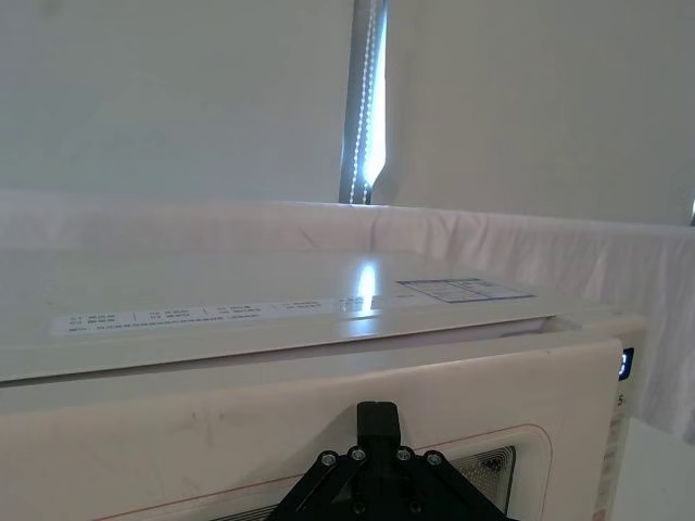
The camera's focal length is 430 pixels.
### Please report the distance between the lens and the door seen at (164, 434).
around 15.0 cm

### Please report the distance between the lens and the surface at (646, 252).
around 88.7 cm

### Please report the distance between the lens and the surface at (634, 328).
around 30.3 cm

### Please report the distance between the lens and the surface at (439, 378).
around 19.6 cm

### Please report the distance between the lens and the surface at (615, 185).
around 104.6 cm

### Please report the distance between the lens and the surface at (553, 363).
around 22.7 cm

